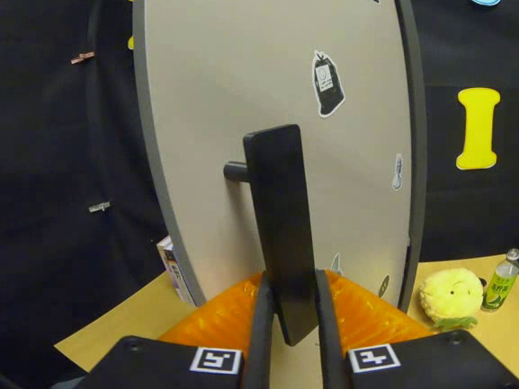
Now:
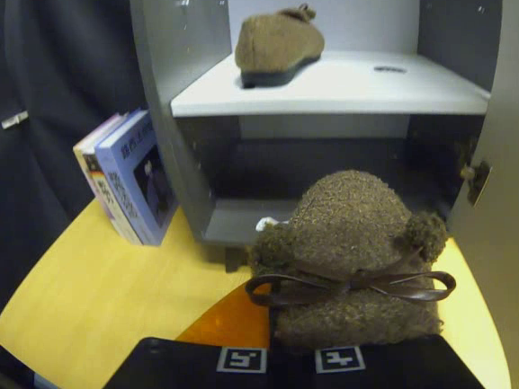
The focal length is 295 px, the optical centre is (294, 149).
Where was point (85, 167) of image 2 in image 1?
[164, 256]
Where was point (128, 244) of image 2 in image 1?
[186, 304]
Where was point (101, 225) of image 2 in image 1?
[167, 291]
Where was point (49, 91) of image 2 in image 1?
[126, 187]
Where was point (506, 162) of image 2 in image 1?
[405, 274]
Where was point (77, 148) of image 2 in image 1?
[160, 244]
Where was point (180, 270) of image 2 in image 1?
hidden
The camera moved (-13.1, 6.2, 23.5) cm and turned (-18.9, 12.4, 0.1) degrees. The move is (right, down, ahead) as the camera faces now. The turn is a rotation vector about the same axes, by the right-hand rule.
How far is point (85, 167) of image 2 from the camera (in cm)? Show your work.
In image 1: (164, 256)
Lens distortion: too large to triangulate
Depth ≈ 37.8 cm
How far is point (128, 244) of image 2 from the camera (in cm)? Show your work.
In image 1: (186, 304)
Lens distortion: too large to triangulate
Depth ≈ 45.6 cm
